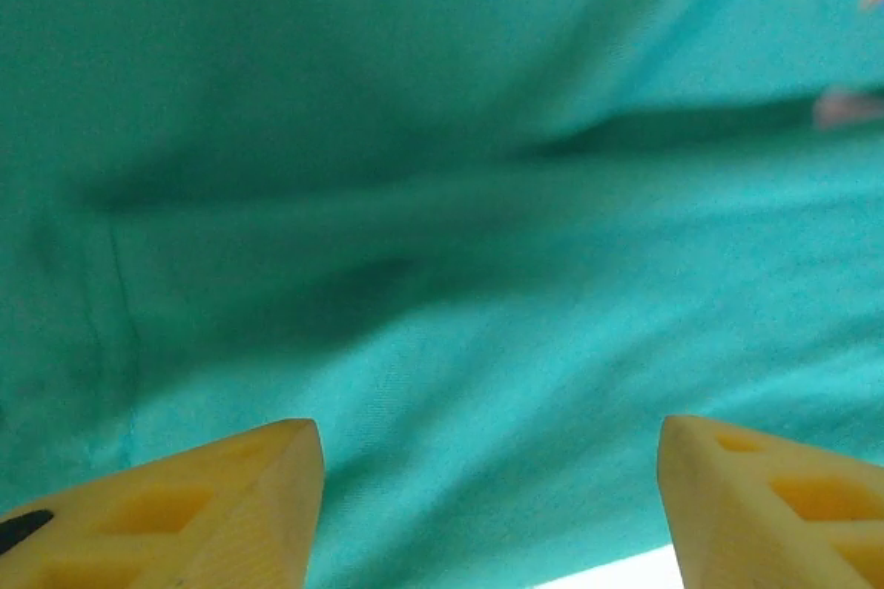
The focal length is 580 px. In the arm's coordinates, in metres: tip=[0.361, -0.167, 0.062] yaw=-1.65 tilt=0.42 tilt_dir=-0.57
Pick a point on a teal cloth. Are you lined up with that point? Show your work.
Teal cloth: pixel (439, 166)
Going straight down, the gripper lands at: (457, 377)
Error right in the picture: about -0.004 m
Error up in the picture: about 0.046 m
Picture right, in the arm's axes = (cos(yaw), sin(yaw)) = (cos(-1.65), sin(-1.65)) = (-0.079, -0.997)
Picture up, in the arm's axes = (-sin(yaw), cos(yaw)) = (0.997, -0.079)
Move = error right * picture right + error up * picture up = -0.004 * (-0.079, -0.997) + 0.046 * (0.997, -0.079) = (0.046, 0.000) m
Goal = tip + move = (0.361, -0.167) + (0.046, 0.000) = (0.407, -0.167) m
Length of the move = sqrt(0.046^2 + 0.000^2) = 0.046 m
Lined up (within 0.02 m)? 0.046 >= 0.02, so no
